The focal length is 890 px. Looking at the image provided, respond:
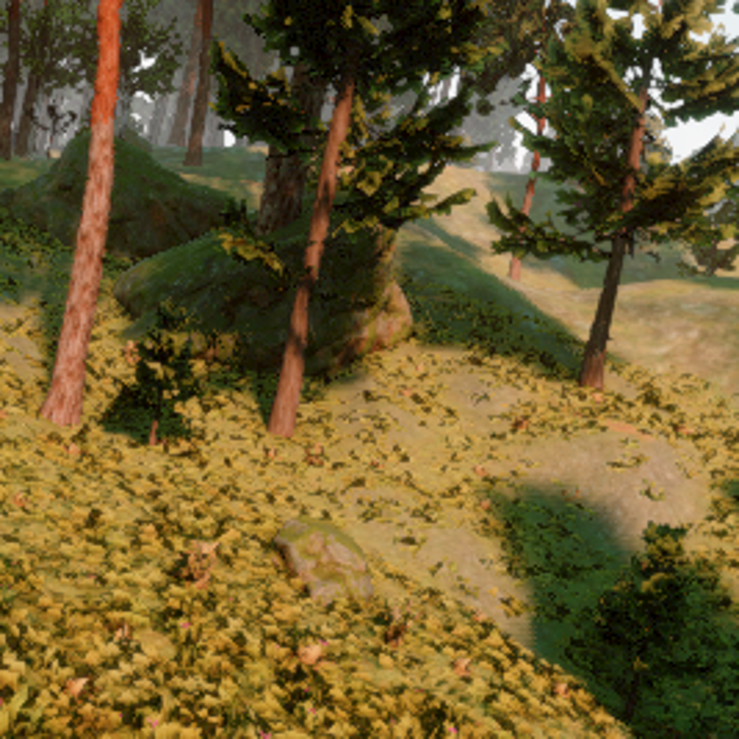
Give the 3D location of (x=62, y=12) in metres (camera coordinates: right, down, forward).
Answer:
(-21.28, -24.76, 57.19)

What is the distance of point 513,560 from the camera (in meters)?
21.3

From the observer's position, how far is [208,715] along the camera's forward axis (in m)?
12.0

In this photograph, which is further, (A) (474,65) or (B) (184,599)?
(A) (474,65)

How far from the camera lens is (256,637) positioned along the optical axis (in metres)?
14.5

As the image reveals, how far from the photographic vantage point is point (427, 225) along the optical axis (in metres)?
66.7

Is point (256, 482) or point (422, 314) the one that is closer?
point (256, 482)

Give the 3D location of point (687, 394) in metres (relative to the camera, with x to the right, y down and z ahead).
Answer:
(11.91, 0.80, 36.75)

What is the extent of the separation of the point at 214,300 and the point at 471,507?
1124 centimetres

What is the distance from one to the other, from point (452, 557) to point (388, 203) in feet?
28.5

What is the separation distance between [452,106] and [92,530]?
1394 centimetres

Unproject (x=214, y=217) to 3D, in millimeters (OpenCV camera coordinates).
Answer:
(-7006, -6818, 38389)

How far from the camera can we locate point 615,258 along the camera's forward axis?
32.1 m

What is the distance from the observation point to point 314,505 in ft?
69.8

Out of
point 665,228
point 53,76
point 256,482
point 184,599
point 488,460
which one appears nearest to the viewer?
point 184,599

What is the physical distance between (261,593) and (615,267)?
20.7m

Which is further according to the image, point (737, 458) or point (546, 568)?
point (737, 458)

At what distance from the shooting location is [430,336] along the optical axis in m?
34.7

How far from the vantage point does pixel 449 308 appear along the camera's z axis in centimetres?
3749

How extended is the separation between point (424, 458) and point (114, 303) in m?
13.3

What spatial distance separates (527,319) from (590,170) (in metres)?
9.94

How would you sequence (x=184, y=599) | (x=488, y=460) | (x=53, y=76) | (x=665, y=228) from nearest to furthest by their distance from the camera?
(x=184, y=599) < (x=488, y=460) < (x=665, y=228) < (x=53, y=76)

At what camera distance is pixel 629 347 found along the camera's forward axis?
40.5m
